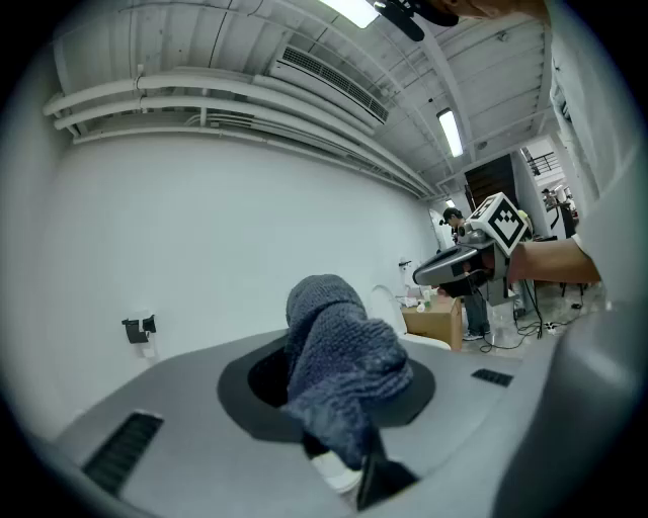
<question>Tell me how much more distant point x=366, y=270 is than point x=291, y=226.</question>
<answer>1.4 ft</answer>
<question>Find the distance between point x=380, y=188 and the camera.</question>
<answer>7.8 ft</answer>
<question>Estimate how far from the lens point x=434, y=232 is.</question>
<answer>12.8 ft</answer>
<question>What distance is point x=387, y=161 from the camera at?</question>
<answer>6.5 ft</answer>
<question>Which of the two, point x=408, y=310 or point x=203, y=189, is further from the camera?</question>
<answer>point x=408, y=310</answer>
